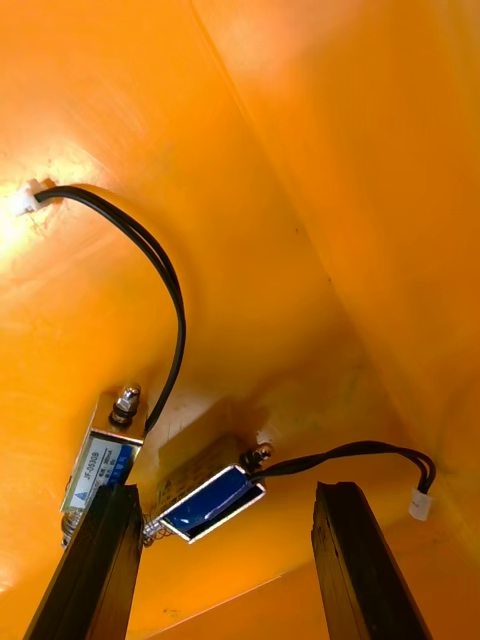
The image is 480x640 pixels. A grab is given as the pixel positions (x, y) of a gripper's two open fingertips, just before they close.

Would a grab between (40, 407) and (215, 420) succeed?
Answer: Yes

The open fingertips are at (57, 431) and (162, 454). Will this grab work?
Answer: Yes

